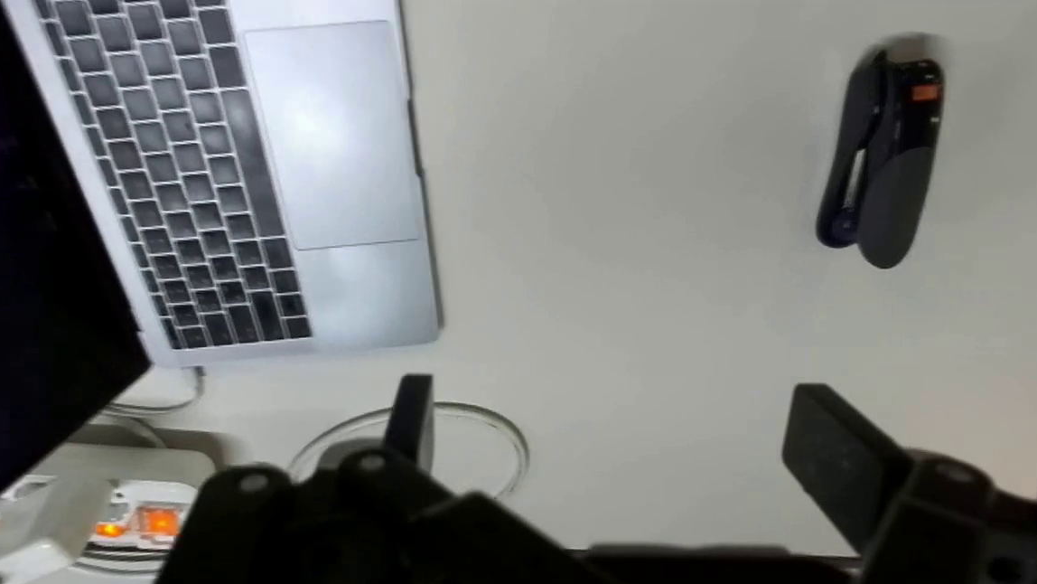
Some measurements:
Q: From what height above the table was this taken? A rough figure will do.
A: 428 mm
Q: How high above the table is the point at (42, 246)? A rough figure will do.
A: 38 mm
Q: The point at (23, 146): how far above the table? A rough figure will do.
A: 21 mm
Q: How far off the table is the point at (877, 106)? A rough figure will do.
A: 34 mm
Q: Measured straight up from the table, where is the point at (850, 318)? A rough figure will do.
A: 0 mm
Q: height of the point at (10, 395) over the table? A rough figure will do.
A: 101 mm
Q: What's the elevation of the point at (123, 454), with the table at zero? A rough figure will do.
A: 21 mm
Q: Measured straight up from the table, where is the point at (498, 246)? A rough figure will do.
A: 0 mm
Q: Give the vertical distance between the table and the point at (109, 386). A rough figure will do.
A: 38 mm
